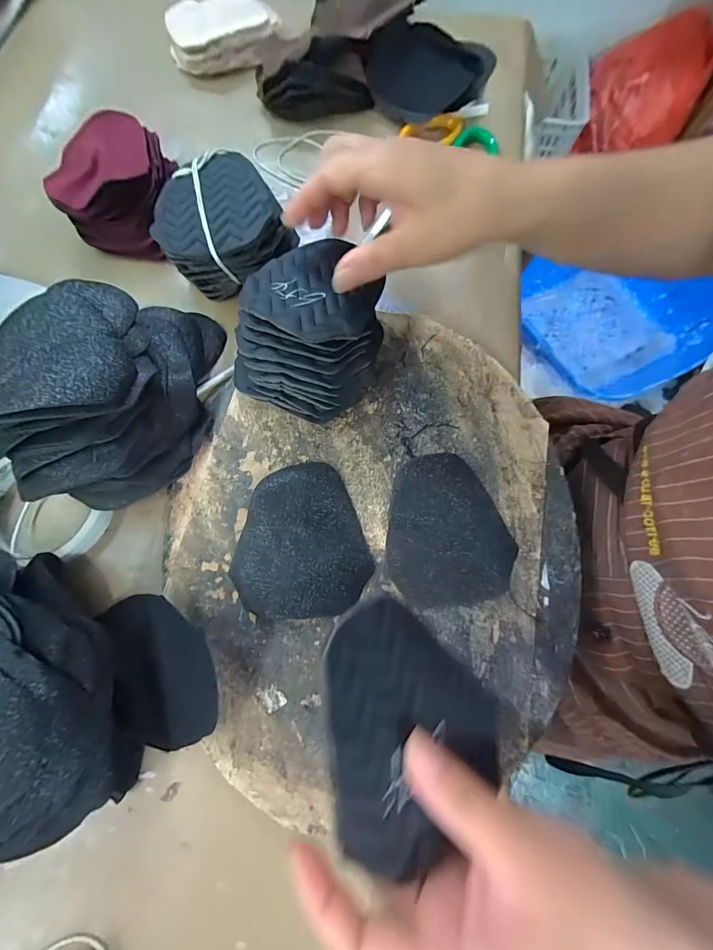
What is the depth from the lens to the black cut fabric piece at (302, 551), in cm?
25.1
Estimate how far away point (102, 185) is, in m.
0.31
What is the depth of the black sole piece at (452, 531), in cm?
25.9
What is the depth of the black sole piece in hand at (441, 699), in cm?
16.0
